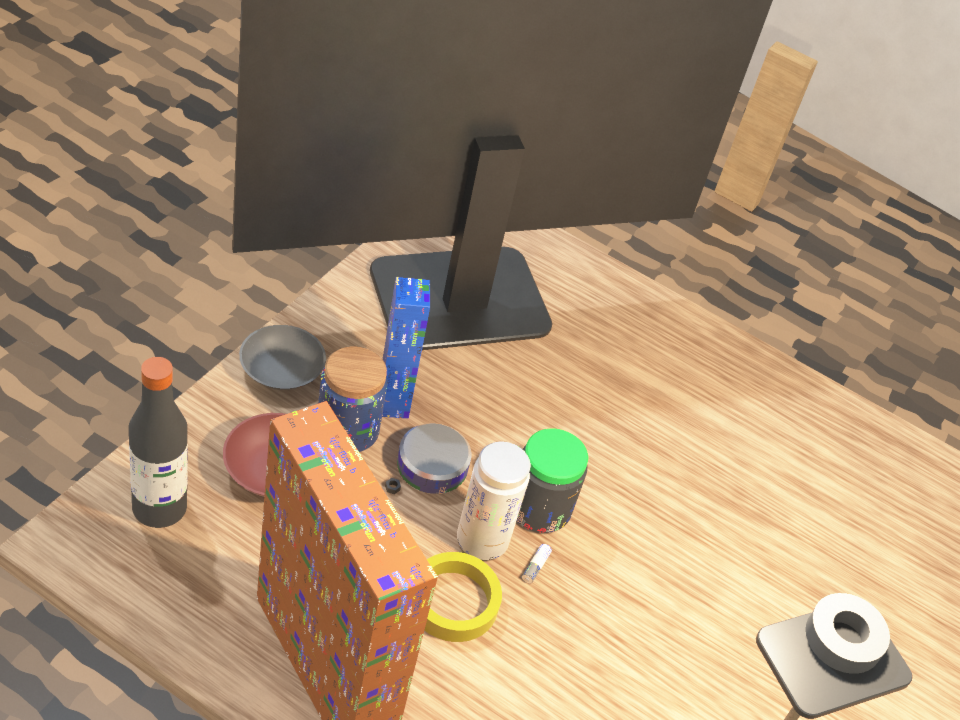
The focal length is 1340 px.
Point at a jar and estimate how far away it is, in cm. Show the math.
Location: (552, 479)
Opposite edges: (548, 532), (557, 429)
Size in pixels = sqrt((557 - 548)**2 + (532 - 429)**2) = 103 px
Physical size ~ 12.2 cm
Depth = focal length * physical size / size in pixels = 1340 * 12.2 / 103 = 158.7 cm
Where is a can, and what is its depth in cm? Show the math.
Location: (434, 458)
Opposite edges: (425, 492), (442, 424)
Size in pixels = sqrt((442 - 425)**2 + (492 - 424)**2) = 70 px
Physical size ~ 8.7 cm
Depth = focal length * physical size / size in pixels = 1340 * 8.7 / 70 = 166.5 cm
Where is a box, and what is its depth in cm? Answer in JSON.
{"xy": [405, 343], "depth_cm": 153.7}
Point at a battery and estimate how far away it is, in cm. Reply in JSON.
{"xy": [536, 563], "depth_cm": 150.7}
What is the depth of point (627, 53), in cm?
154.9
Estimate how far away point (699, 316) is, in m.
1.846
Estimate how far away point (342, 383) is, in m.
1.507
